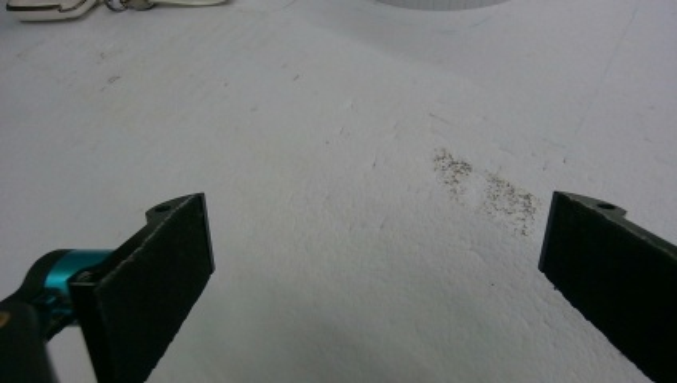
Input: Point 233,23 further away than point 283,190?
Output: yep
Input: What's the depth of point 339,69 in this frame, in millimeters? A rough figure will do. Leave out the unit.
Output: 209
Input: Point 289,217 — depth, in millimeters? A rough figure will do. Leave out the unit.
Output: 159
